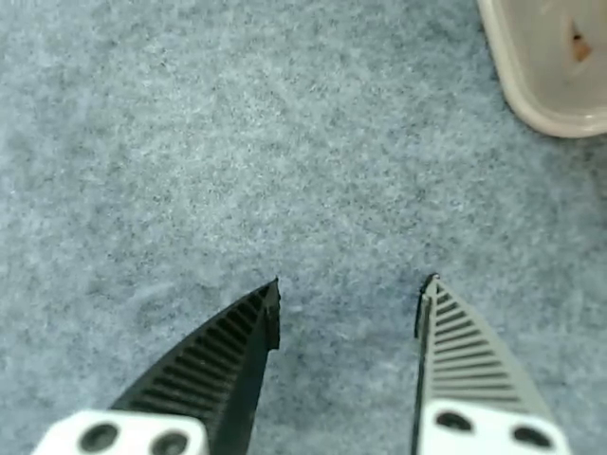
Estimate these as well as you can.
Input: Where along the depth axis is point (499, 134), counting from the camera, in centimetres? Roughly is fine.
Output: Point (499, 134) sits about 12 centimetres away.
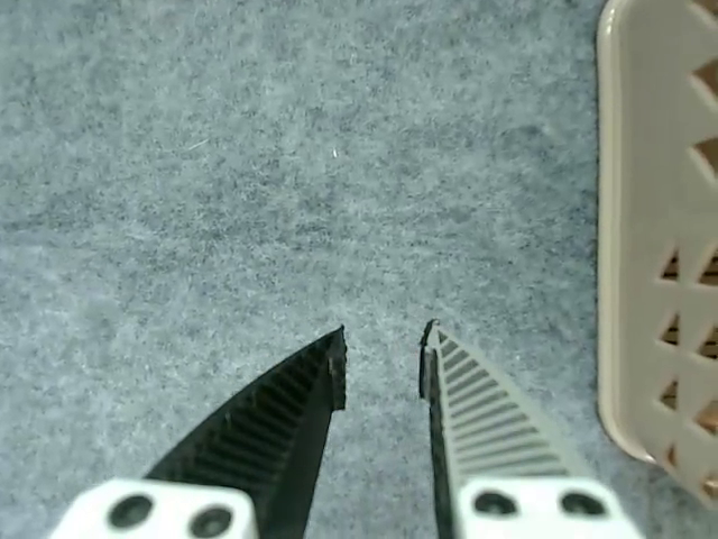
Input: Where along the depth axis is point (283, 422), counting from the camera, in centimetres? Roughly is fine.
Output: Point (283, 422) sits about 10 centimetres away.
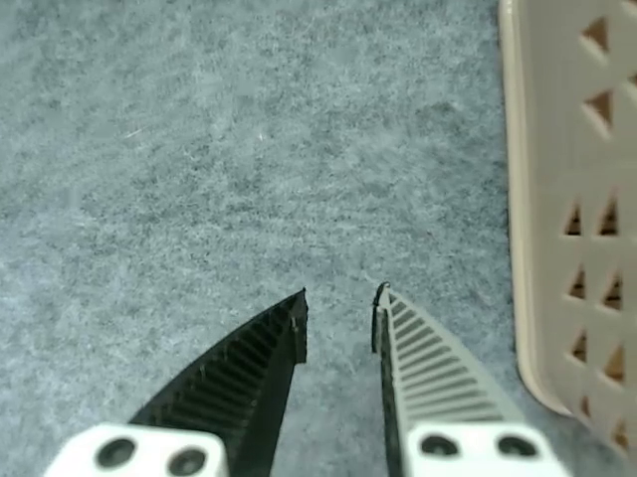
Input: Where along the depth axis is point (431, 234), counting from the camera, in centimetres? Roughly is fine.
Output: Point (431, 234) sits about 15 centimetres away.
